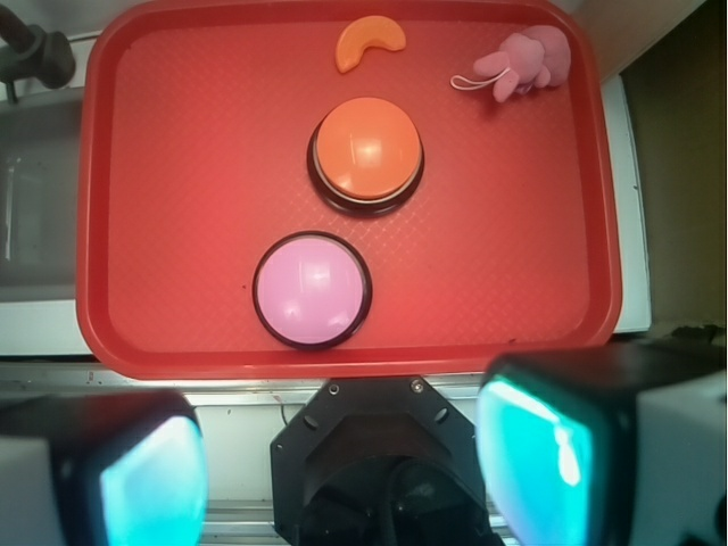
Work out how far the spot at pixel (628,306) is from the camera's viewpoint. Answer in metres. 0.292
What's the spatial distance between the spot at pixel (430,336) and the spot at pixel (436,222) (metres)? 0.086
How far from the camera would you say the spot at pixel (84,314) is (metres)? 0.262
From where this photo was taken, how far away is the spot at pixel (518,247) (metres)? 0.287
